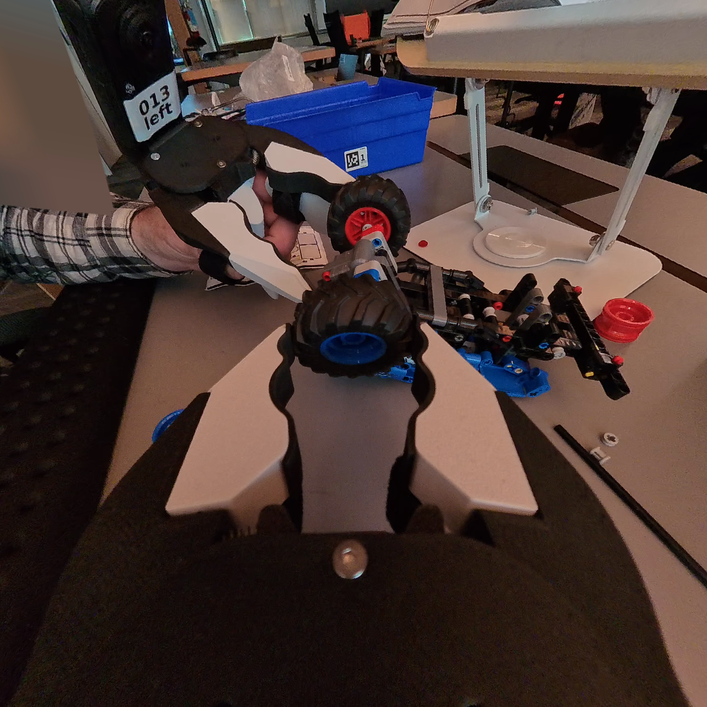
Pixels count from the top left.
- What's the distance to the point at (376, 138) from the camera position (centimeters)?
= 48.4
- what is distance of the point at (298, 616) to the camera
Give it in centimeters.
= 4.3
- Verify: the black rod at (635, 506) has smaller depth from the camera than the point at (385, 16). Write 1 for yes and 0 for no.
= 1
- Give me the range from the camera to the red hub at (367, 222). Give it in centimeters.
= 19.8
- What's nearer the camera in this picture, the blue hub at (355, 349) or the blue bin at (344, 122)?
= blue hub
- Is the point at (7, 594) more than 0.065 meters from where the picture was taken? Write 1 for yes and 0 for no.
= 1
